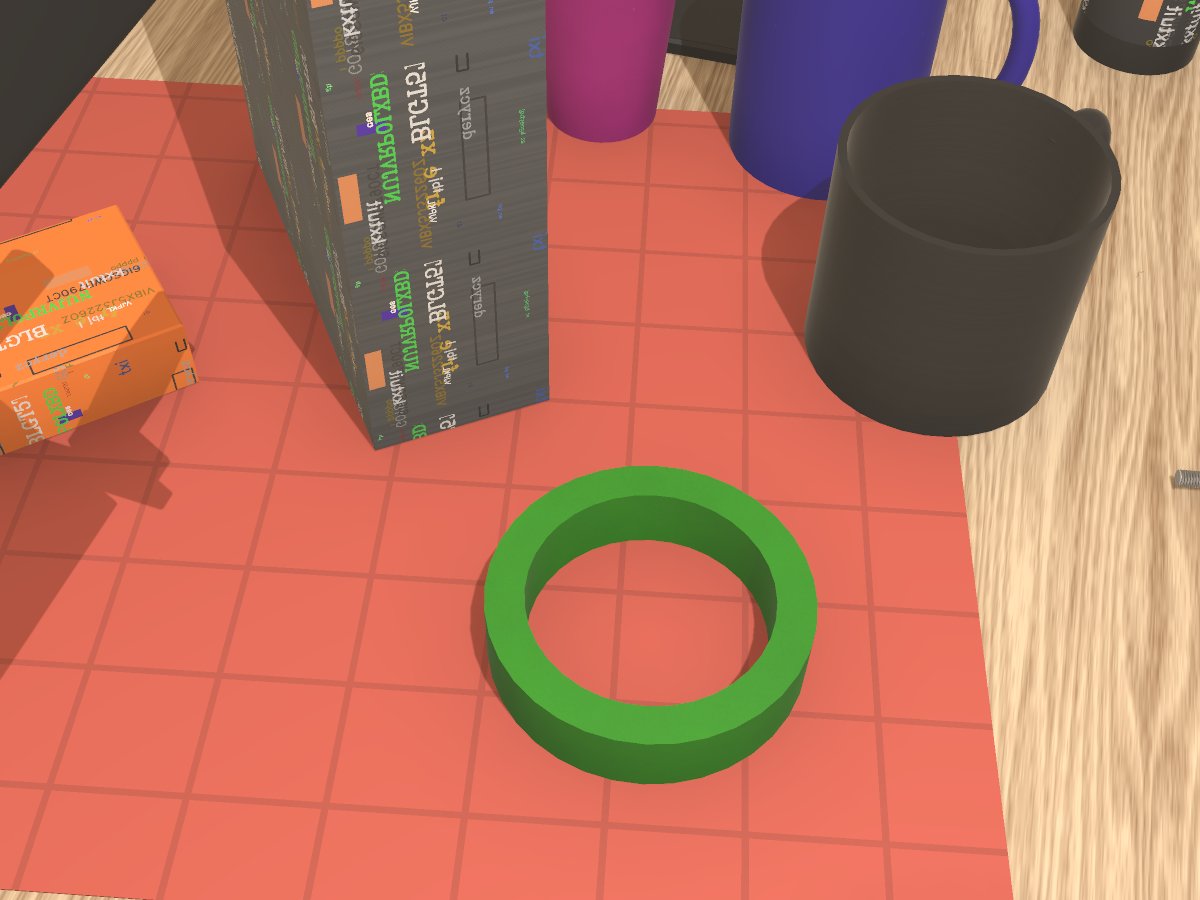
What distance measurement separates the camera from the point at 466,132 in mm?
416

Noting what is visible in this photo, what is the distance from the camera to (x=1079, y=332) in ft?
1.80

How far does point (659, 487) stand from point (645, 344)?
8.9 cm

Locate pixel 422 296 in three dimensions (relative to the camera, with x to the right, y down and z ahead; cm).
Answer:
(-5.6, -4.8, 45.7)

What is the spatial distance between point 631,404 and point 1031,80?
266mm

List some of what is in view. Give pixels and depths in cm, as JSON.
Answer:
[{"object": "mug", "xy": [942, 301], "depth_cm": 46.4}]

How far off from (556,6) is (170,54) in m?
0.19

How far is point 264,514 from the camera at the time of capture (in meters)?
0.48

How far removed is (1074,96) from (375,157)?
363mm

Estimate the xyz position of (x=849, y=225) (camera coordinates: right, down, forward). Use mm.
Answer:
(81, -73, 474)

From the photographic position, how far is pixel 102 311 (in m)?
0.50

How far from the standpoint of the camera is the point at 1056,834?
1.372 ft

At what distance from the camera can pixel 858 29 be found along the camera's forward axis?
0.53m

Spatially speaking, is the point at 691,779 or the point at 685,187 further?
the point at 685,187

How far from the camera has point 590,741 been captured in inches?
16.22

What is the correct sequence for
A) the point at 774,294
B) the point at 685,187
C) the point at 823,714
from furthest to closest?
the point at 685,187, the point at 774,294, the point at 823,714

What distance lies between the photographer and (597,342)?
0.54 m

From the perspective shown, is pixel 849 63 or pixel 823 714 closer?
pixel 823 714
